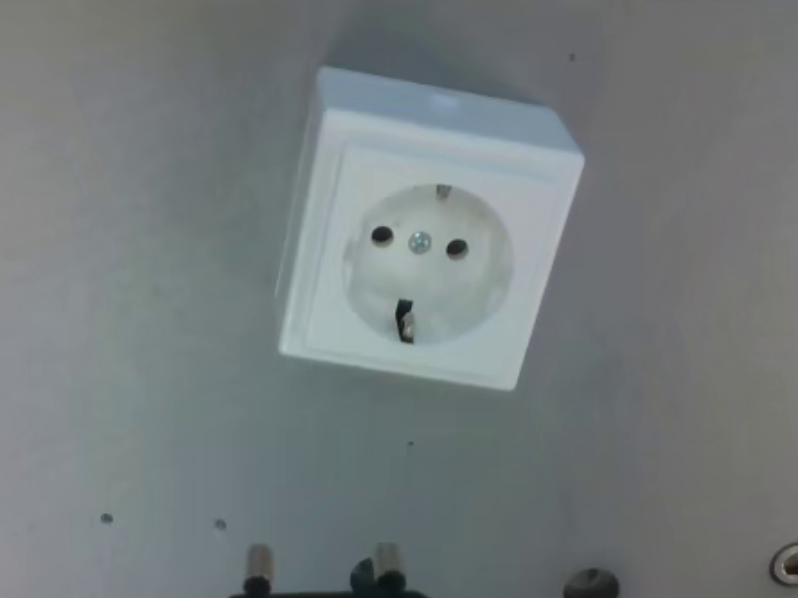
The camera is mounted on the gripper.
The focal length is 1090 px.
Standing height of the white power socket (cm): 5.2
